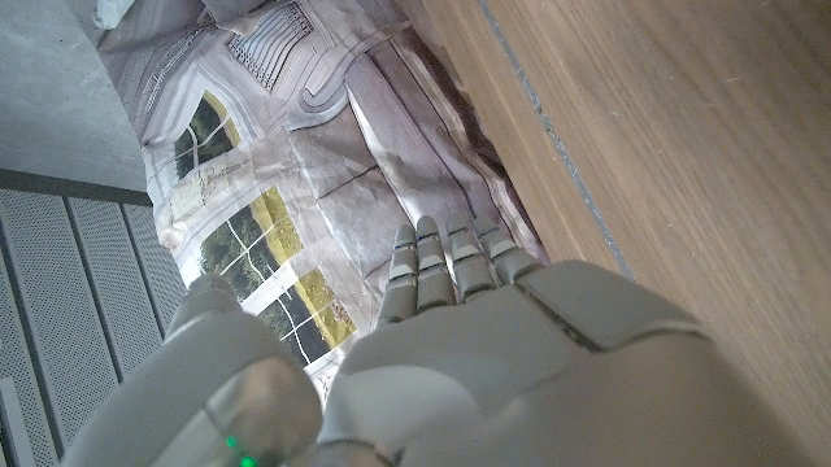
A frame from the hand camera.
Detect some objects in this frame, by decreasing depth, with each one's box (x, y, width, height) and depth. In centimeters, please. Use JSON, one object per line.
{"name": "grey perforated panel", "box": [123, 205, 63, 127], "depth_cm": 132.8}
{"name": "grey perforated panel", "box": [69, 198, 92, 181], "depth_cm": 117.2}
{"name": "grey perforated panel", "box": [229, 3, 85, 88], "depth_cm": 65.0}

